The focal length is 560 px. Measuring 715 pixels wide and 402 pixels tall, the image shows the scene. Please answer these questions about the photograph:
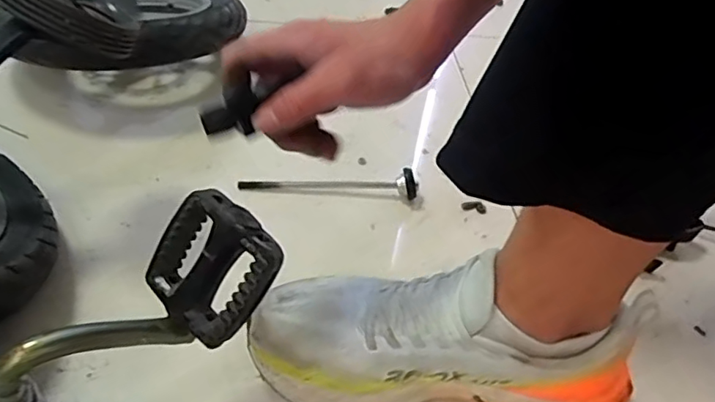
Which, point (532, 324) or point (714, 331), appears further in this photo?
point (714, 331)

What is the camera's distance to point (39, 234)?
0.434m

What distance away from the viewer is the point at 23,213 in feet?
1.496

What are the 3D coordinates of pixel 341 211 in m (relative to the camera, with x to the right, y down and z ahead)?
(-0.016, 0.010, 0.576)

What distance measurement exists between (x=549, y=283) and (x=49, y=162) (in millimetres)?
461

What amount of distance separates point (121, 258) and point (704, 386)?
0.504 meters

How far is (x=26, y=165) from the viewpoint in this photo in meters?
0.515

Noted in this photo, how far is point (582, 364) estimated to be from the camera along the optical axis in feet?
1.221

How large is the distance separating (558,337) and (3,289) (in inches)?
14.39

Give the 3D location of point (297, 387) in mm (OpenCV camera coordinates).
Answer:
(-43, 132, 400)

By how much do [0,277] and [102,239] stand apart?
0.134 meters

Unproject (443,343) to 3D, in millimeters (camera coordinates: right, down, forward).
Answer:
(56, 92, 370)

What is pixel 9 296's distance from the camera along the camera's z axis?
37.9cm

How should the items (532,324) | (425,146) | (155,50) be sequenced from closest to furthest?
(532,324) < (155,50) < (425,146)

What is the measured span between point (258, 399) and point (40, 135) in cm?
35.7

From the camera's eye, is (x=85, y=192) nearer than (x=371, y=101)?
No

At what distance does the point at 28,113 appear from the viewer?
1.918ft

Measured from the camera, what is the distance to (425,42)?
0.321 metres

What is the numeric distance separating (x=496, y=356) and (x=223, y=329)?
168 millimetres

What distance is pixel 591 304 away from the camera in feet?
1.138

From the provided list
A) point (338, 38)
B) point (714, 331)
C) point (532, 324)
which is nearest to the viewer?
point (338, 38)

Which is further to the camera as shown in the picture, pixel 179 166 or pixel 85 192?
pixel 179 166

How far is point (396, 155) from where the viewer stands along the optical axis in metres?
0.643
